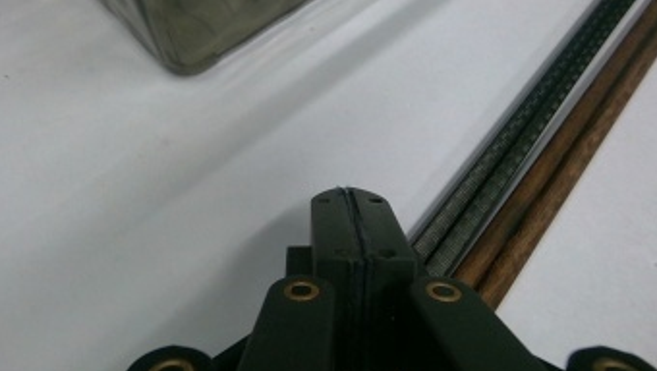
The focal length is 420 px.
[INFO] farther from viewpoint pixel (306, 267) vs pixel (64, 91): Pixel (64, 91)
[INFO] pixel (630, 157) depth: 5 inches
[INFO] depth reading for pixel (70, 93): 5 inches
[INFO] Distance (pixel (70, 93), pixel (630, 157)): 7 inches
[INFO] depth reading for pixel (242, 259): 4 inches
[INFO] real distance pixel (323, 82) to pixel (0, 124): 4 inches
